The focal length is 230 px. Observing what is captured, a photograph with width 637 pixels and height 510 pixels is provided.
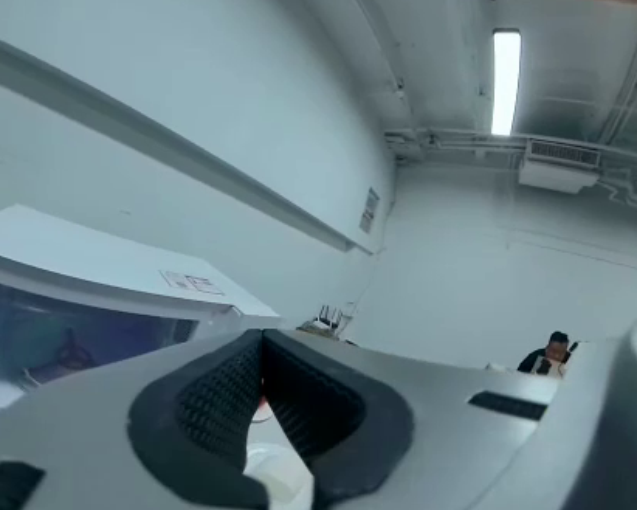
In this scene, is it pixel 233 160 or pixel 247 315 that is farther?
pixel 233 160

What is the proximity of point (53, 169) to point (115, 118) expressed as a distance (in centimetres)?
40.3

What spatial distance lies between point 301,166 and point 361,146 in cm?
109.7

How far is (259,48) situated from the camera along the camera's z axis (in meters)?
1.13

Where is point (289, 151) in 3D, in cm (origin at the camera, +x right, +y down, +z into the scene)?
(-19.5, -76.3, 160.5)

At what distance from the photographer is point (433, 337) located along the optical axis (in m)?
3.00

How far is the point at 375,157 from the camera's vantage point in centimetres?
283.9

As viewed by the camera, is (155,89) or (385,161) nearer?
(155,89)

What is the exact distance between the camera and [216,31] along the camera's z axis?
86.8 cm

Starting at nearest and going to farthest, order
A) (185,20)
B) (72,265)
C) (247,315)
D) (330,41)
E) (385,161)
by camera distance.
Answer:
(72,265) < (247,315) < (185,20) < (330,41) < (385,161)

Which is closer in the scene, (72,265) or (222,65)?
(72,265)

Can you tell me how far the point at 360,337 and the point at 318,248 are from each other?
5.403 ft

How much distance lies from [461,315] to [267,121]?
10.175ft

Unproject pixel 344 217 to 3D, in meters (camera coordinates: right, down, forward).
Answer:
(0.288, -0.392, 2.524)

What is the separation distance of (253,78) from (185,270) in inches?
55.05

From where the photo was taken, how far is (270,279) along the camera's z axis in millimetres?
2023

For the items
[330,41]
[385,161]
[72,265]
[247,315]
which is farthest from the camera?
[385,161]

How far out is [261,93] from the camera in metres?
1.26

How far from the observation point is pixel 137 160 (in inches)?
35.61

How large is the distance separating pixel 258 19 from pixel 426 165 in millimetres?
3063

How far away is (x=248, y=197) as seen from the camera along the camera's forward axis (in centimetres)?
159.1

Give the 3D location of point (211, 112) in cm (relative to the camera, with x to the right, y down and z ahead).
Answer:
(-55.9, -78.2, 103.4)

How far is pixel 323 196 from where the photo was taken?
209.4 centimetres
